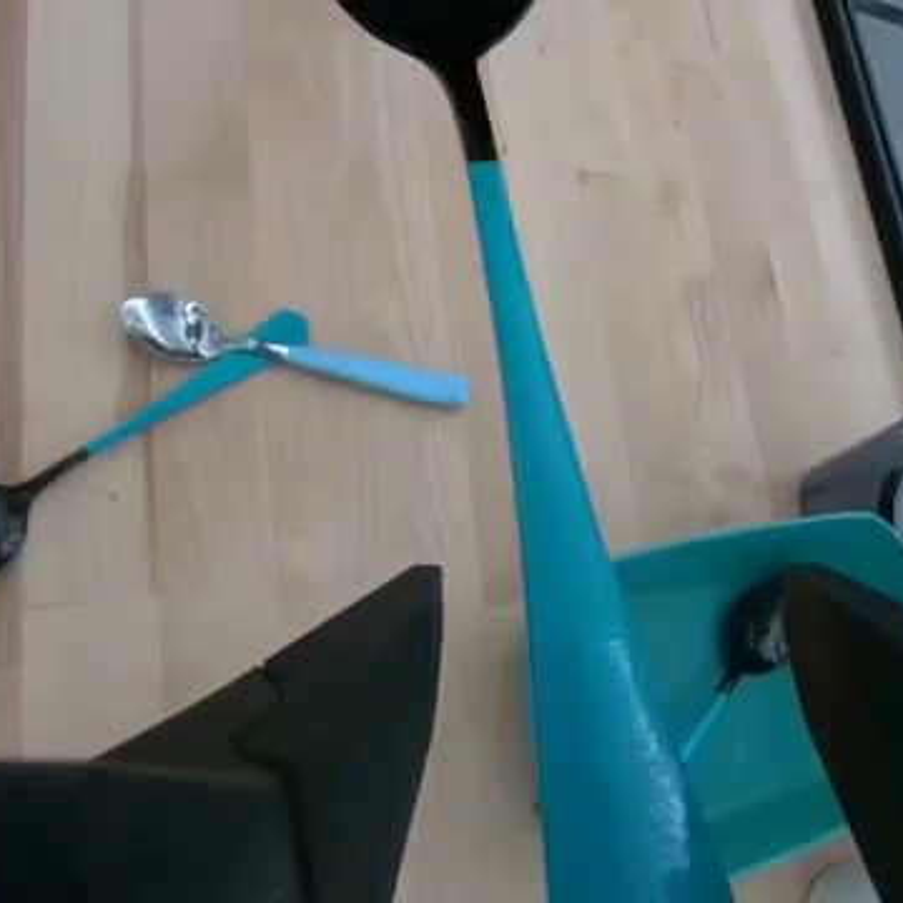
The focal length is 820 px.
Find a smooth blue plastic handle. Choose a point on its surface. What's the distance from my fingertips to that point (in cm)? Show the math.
Where the fingertips would meet: at (611, 595), depth ~ 10.9 cm
Smooth blue plastic handle: at (425, 387), depth ~ 39.5 cm
Forward = object depth - fingertip depth = 39.5 - 10.9 = 28.6 cm
Right of the fingertips ~ -6.2 cm
Down from the fingertips ~ -5.2 cm
Total distance = sqrt(forward**2 + right**2 + down**2) = sqrt(28.6**2 + (-6.2)**2 + (-5.2)**2) = 29.7 cm
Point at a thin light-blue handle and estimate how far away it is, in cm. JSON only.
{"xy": [282, 329], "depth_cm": 37.5}
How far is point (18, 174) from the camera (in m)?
0.34
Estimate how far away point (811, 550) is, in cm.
41.7
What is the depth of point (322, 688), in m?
0.07
